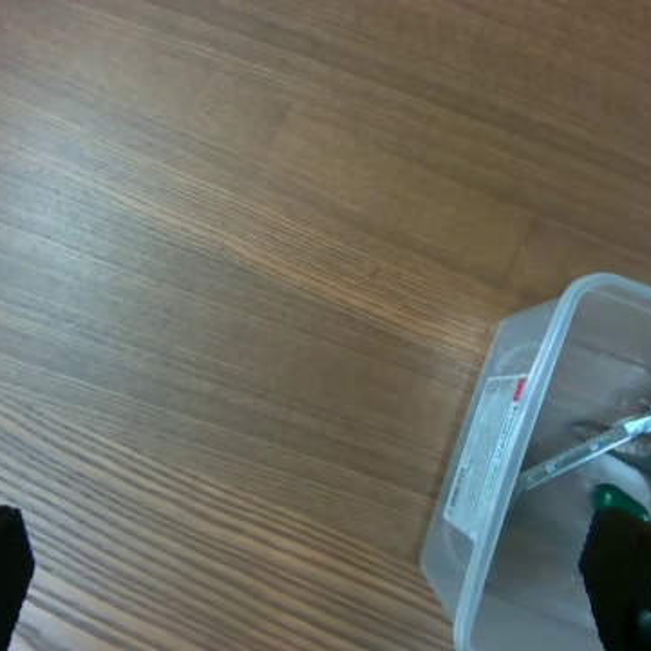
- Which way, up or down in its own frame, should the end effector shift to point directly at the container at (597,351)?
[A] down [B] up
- A
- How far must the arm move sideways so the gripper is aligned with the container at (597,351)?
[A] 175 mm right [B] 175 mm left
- A
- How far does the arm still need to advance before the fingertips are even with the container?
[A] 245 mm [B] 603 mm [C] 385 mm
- A
